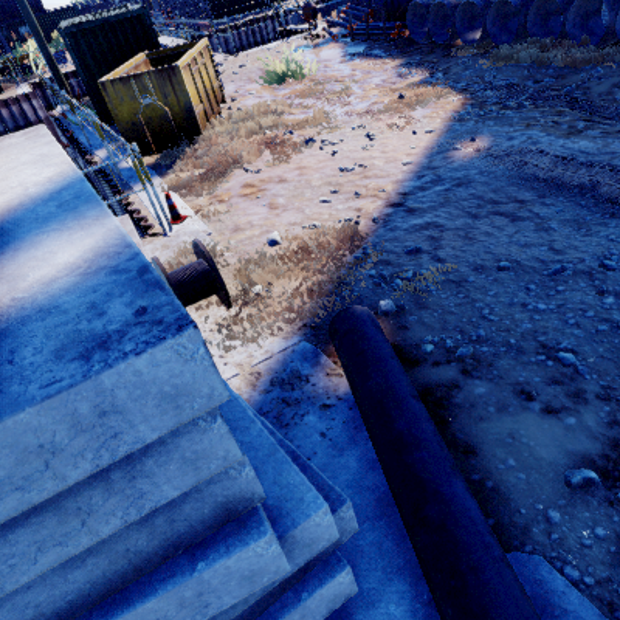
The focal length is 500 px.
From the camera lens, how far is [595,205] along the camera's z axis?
248 inches

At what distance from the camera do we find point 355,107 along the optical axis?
12.4m

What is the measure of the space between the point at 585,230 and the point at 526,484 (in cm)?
382

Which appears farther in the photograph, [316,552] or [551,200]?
[551,200]

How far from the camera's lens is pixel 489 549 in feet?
8.44

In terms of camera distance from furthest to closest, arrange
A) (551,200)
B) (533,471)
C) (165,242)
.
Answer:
(165,242) → (551,200) → (533,471)

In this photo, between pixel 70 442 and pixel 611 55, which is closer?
pixel 70 442

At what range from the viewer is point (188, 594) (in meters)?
1.78

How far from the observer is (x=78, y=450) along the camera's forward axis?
1408 millimetres

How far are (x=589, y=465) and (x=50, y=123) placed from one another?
3124cm

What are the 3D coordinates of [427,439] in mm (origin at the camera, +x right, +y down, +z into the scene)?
(804, 890, 3263)

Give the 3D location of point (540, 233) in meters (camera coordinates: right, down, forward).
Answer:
(2.83, -0.91, 6.02)

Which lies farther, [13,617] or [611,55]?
[611,55]

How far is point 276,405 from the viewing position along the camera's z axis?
4.55 meters

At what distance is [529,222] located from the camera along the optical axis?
6299 mm

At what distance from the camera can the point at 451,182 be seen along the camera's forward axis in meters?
7.66

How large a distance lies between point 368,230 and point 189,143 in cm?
701

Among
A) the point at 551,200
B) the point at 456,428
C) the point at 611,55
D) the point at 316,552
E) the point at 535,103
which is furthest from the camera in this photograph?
the point at 611,55

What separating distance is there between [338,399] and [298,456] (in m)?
1.59

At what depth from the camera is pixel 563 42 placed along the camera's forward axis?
40.8 ft

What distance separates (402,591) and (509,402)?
176 cm

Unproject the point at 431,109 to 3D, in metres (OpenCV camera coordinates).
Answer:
(2.66, -4.26, 11.05)

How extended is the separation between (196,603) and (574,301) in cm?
436
